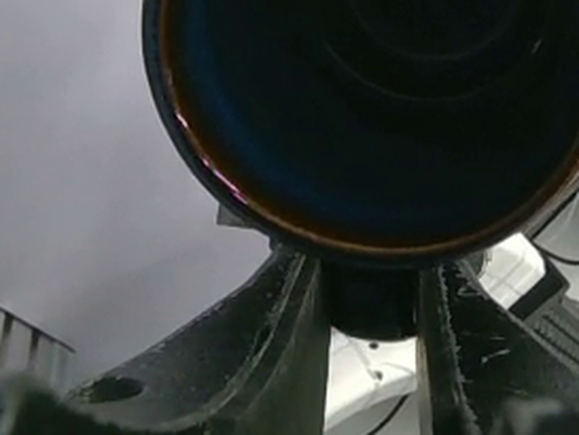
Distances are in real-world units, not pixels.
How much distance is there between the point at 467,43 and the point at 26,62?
606mm

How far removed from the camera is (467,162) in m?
0.128

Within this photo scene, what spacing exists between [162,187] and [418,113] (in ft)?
2.119

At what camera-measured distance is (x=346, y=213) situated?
12.0cm

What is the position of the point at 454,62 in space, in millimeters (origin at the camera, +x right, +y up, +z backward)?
(30, 28, -147)

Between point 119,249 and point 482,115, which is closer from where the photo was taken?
point 482,115

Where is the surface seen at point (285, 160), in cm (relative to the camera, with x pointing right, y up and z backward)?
(0.0, 0.9, -12.8)

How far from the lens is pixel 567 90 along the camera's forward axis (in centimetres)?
11.3

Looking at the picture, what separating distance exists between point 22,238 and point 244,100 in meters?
0.685

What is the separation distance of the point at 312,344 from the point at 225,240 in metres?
0.732

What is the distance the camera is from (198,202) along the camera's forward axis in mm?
792

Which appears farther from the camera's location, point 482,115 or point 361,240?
point 482,115

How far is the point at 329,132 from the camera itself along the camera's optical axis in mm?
137

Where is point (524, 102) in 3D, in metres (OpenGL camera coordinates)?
(0.038, 0.018, -0.130)

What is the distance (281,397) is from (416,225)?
0.046 metres

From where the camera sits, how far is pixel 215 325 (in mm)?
97

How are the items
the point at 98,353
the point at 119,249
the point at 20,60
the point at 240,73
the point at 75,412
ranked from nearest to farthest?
the point at 75,412
the point at 240,73
the point at 20,60
the point at 119,249
the point at 98,353

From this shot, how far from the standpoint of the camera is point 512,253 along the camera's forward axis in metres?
0.518

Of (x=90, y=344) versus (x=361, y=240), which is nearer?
(x=361, y=240)

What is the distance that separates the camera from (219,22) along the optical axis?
0.123 m

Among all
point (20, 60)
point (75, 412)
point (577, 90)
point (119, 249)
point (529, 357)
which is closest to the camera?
point (75, 412)

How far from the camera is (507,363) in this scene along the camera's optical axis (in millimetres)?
83

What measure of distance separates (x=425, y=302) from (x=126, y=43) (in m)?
0.635
